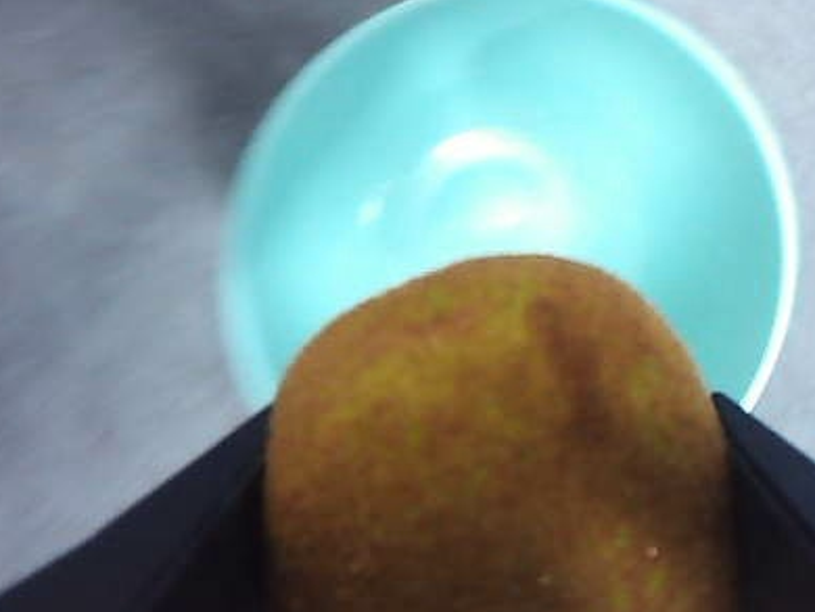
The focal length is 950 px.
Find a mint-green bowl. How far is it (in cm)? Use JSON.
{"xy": [498, 113], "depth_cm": 24.3}
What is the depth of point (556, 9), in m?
0.208
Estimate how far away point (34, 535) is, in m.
0.253
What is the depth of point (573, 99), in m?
0.235
